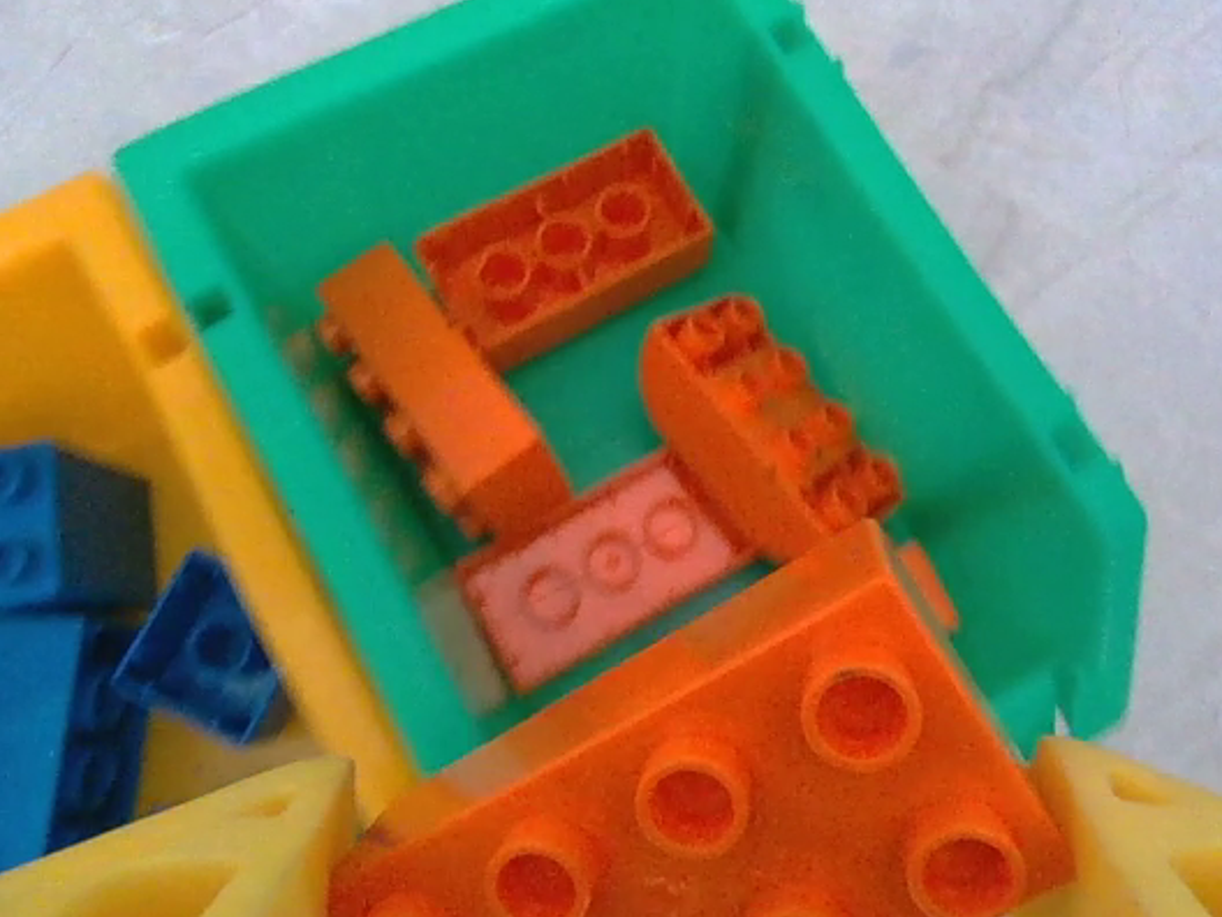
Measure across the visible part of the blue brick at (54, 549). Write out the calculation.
Real span ~ 3.4 cm
Opposite edges: (54, 445), (54, 614)
Apparent span = 614 - 445 = 169 px
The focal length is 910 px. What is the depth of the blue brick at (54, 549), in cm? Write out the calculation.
Distance = focal length * real span / apparent span = 910 * 3.4 / 169 = 18.3 cm
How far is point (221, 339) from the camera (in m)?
0.146
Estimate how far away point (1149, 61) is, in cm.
25.7
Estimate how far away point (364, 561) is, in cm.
14.0
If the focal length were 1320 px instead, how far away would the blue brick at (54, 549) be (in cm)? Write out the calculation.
Distance = focal length * real span / apparent span = 1320 * 3.4 / 169 = 26.6 cm
